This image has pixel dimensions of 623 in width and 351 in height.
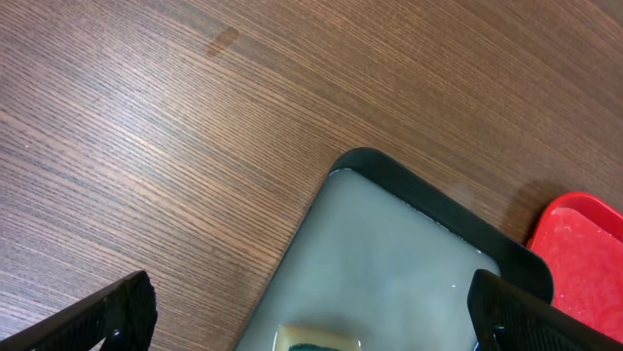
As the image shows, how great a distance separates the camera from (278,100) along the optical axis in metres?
0.231

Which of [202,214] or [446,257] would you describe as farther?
[446,257]

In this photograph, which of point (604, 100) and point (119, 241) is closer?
point (119, 241)

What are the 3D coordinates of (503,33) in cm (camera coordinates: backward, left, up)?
(-29.0, -17.8, 13.2)

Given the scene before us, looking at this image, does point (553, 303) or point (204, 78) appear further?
point (553, 303)

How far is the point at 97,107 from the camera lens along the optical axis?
201 millimetres

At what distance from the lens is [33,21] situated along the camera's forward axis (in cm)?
19.8

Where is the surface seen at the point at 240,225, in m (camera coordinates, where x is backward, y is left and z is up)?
(-0.216, 0.049, -0.034)

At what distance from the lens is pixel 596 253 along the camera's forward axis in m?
0.287

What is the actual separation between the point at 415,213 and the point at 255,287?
130 millimetres

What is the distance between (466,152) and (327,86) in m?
0.131

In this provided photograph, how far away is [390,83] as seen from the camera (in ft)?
0.839

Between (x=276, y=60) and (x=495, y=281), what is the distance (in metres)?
0.203

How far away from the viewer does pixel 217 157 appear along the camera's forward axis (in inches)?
8.53

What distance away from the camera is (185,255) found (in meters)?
0.205

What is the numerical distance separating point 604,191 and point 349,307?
279 millimetres

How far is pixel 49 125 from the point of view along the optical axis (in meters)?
0.194
